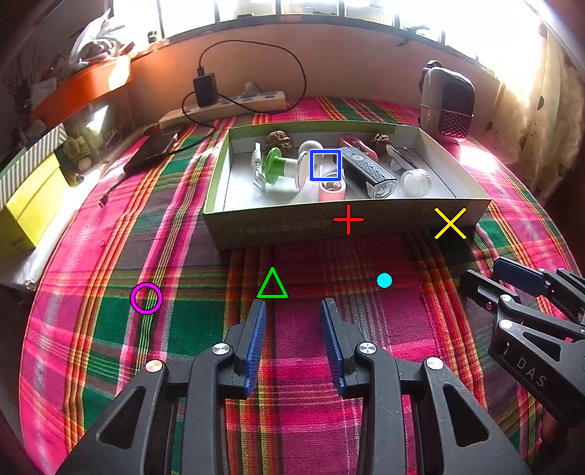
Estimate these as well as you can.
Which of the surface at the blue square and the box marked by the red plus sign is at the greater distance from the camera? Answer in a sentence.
Between the surface at the blue square and the box marked by the red plus sign, the more distant from the lens is the surface at the blue square.

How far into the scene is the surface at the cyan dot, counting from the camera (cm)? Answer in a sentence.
In this image, the depth of the surface at the cyan dot is roughly 13.9 cm.

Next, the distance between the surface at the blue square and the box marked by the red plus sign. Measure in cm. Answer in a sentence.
From the surface at the blue square to the box marked by the red plus sign it is 10.4 cm.

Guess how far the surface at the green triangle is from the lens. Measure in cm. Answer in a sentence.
The image puts the surface at the green triangle at a depth of 14.1 cm.

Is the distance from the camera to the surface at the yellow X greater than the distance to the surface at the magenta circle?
Yes.

